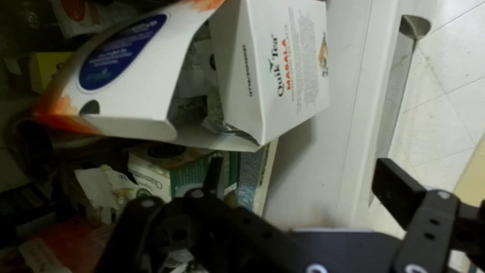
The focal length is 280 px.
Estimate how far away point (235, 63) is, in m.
0.184
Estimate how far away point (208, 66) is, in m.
0.246
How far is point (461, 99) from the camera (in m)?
0.496
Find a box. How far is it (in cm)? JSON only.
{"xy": [167, 166], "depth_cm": 28.1}
